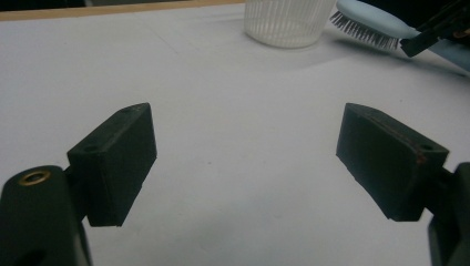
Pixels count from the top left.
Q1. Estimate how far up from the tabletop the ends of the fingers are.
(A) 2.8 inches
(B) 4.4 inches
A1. A

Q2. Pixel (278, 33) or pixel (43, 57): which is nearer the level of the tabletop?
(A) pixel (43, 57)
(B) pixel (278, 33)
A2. A

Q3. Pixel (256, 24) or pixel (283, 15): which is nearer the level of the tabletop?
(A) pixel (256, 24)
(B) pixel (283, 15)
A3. A

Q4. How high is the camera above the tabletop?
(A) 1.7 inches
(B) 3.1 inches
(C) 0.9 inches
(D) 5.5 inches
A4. D

